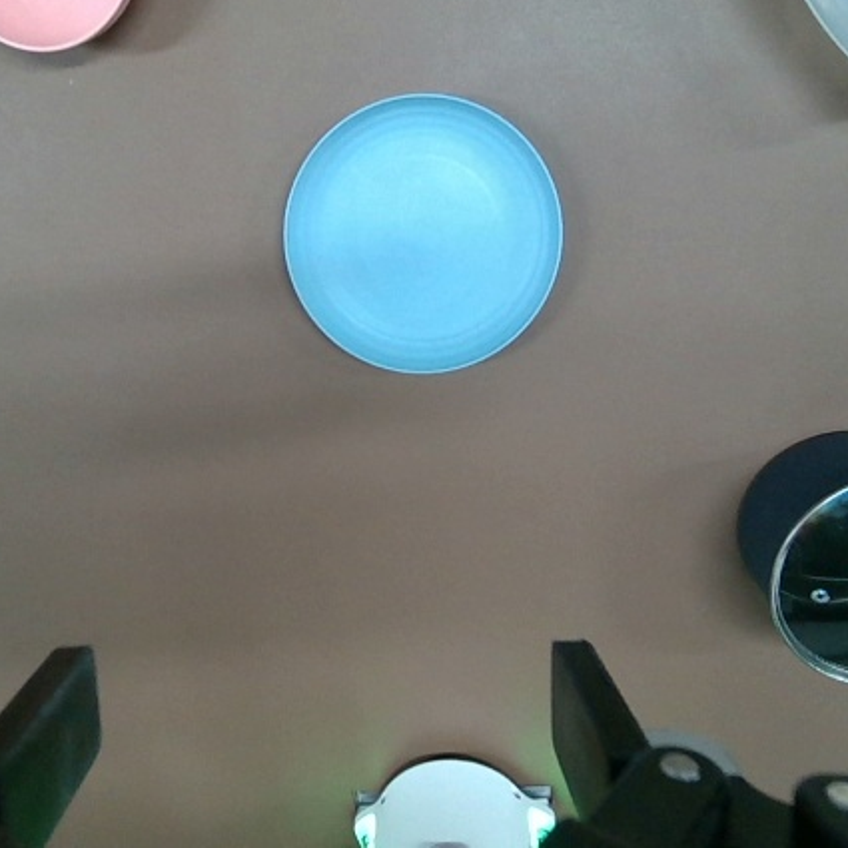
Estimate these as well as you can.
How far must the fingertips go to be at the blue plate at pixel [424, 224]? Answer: Around 43.6 centimeters to the blue plate.
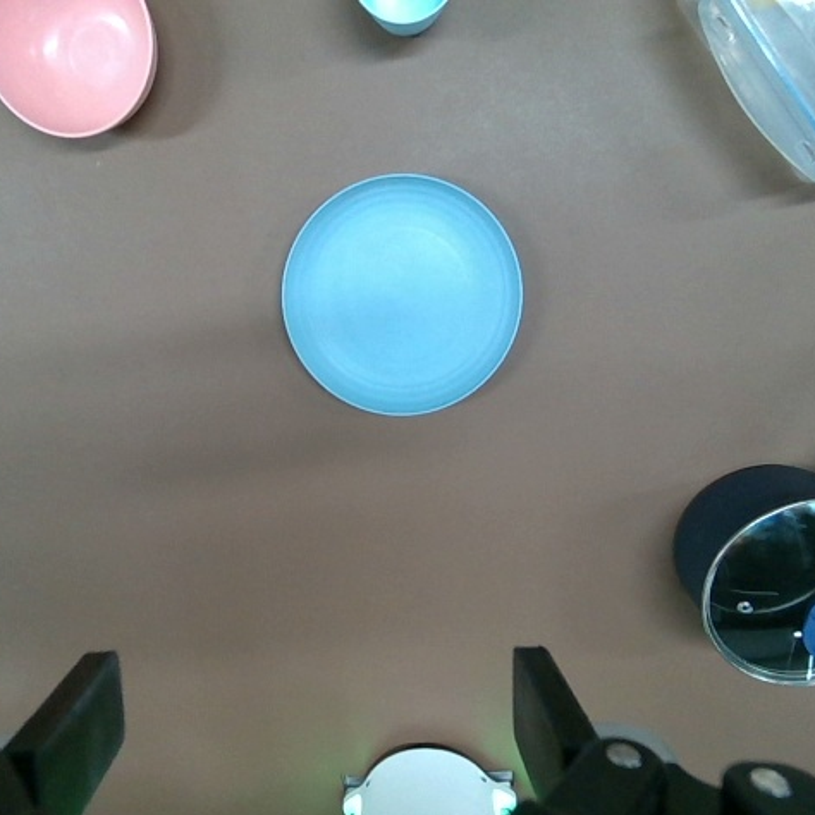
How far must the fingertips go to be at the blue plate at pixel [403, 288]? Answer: Around 43.5 centimeters to the blue plate.
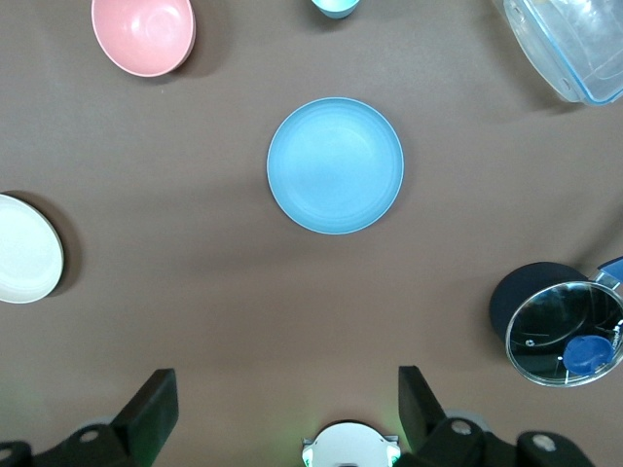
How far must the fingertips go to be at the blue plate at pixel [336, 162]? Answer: Around 43.4 centimeters to the blue plate.
